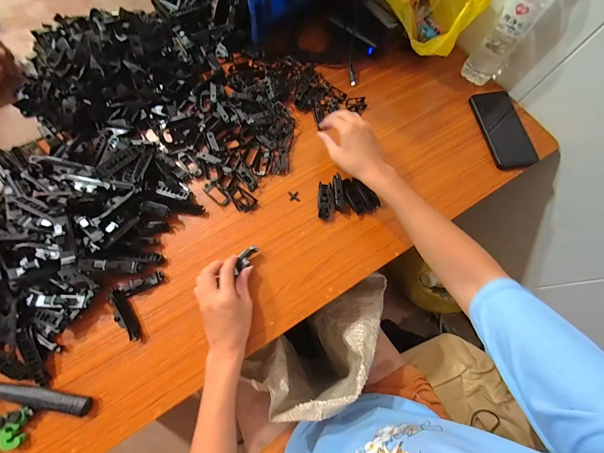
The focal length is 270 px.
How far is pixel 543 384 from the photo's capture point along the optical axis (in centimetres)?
22.9

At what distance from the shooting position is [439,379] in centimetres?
64.5

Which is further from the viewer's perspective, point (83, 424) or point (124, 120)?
point (124, 120)

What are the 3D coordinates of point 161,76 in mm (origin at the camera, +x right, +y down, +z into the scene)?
(-264, -282, 502)

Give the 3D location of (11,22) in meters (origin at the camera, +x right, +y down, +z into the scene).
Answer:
(-0.617, -0.433, 0.568)

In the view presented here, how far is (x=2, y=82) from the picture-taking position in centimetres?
51.7

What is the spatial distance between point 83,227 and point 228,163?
22.9 centimetres

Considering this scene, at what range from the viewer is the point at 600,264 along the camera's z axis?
438 mm

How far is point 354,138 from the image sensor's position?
1.266 feet

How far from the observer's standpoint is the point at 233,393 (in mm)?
332

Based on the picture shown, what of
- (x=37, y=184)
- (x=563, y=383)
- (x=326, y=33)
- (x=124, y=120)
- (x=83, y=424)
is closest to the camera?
(x=563, y=383)

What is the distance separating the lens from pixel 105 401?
0.356 metres

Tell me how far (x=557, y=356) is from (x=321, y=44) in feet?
2.095

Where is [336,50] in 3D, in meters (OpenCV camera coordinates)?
(0.076, -0.385, 0.584)

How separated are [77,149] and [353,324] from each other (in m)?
0.555

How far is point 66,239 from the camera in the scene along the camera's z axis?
1.169 ft

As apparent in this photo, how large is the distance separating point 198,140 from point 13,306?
352 millimetres

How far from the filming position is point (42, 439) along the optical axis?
342 millimetres

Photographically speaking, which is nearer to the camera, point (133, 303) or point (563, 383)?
point (563, 383)

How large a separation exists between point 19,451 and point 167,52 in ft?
2.094

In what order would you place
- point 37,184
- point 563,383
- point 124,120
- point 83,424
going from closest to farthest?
1. point 563,383
2. point 83,424
3. point 37,184
4. point 124,120

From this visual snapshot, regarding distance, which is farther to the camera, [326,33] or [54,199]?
[326,33]

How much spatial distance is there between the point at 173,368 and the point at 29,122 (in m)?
0.517
